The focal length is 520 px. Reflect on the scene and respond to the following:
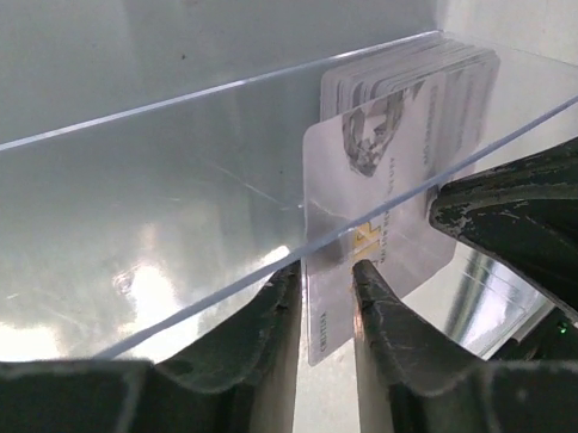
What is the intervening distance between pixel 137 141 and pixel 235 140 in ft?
0.093

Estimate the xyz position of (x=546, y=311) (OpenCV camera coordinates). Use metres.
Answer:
(0.266, 0.099, 0.512)

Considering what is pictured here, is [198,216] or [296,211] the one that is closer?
[198,216]

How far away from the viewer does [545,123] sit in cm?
28.3

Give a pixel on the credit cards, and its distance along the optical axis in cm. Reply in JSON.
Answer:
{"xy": [383, 197], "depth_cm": 14.8}

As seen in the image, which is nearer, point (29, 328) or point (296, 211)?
point (29, 328)

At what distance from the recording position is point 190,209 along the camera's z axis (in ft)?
0.468

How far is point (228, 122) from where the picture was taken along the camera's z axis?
0.450ft

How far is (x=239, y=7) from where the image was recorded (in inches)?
4.87

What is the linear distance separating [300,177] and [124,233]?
0.058 meters

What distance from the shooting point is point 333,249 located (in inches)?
5.72

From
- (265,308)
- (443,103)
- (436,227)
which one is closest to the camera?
(265,308)

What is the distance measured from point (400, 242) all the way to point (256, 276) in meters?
0.049

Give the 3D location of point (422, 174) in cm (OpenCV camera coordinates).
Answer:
(4.1, -1.3, 15.5)

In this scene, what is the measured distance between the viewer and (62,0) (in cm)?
9.9

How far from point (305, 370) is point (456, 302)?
0.434 ft

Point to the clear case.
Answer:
[121, 229]

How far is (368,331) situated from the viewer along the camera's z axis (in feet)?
0.299

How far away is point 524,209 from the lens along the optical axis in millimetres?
144
